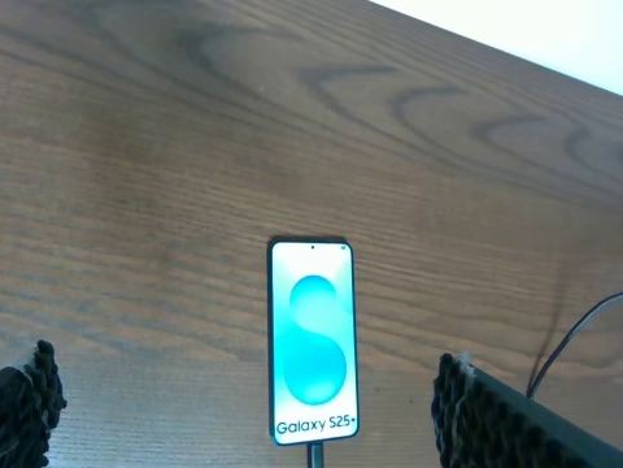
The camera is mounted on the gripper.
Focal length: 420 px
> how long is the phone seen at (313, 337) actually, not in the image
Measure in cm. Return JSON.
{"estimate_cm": 15.8}
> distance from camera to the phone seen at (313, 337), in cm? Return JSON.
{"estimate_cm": 33.6}
